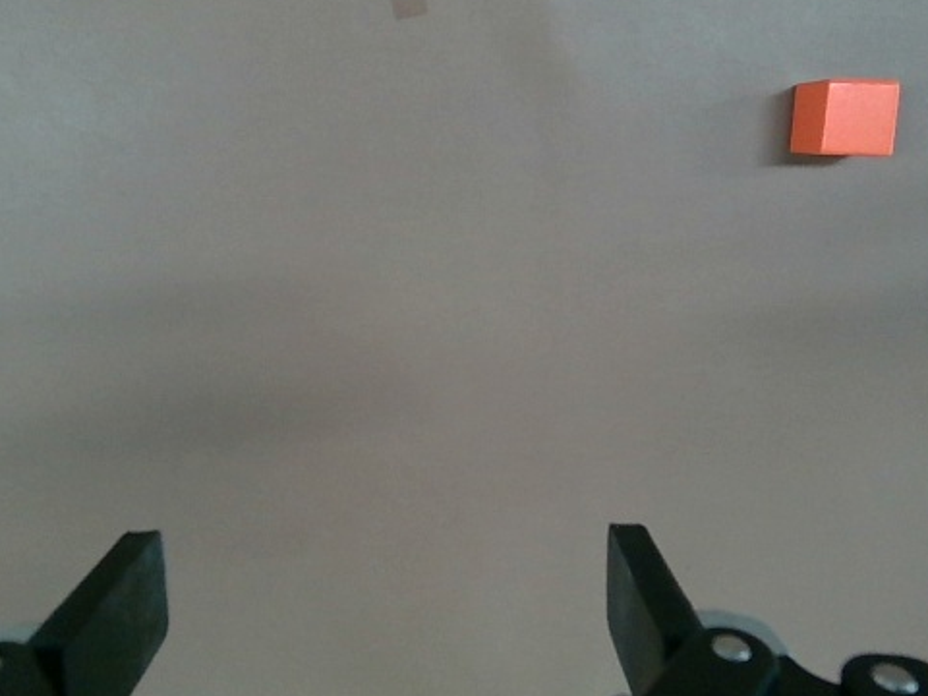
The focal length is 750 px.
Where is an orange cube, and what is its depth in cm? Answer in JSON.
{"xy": [841, 115], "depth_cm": 49.4}
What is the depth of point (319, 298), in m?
0.566
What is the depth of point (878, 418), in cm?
57.8
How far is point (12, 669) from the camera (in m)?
0.102
